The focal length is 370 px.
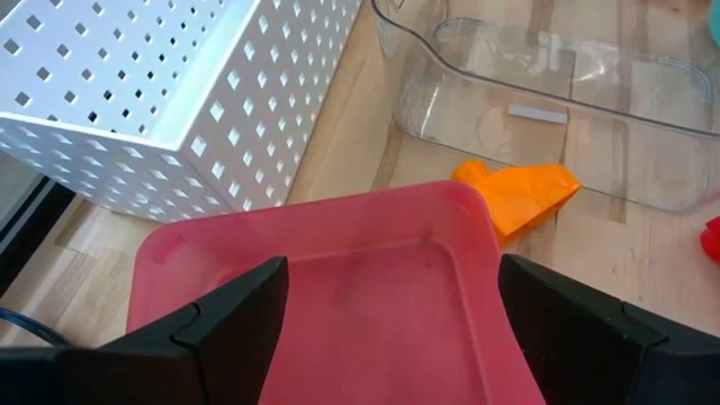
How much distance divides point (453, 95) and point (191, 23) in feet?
0.814

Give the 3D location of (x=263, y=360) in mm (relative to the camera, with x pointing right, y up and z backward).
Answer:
(-24, -37, -87)

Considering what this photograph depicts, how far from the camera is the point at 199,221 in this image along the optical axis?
198 mm

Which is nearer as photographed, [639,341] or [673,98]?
[639,341]

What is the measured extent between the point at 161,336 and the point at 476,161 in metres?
0.224

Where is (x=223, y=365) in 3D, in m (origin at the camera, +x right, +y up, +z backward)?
(-0.026, -0.030, -0.068)

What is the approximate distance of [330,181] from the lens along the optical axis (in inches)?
10.93

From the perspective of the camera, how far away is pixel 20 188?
0.910 ft

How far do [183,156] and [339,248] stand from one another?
120mm

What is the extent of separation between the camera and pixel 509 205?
0.224 meters

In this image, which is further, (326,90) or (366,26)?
(366,26)

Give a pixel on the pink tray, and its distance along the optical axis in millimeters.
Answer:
[336,280], 244 millimeters

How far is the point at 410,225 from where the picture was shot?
0.233 meters

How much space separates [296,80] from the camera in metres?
0.248

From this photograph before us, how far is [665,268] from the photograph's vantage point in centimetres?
22.9

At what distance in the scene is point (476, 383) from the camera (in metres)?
0.210

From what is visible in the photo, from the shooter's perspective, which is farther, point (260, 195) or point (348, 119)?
point (348, 119)

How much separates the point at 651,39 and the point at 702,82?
5.5cm
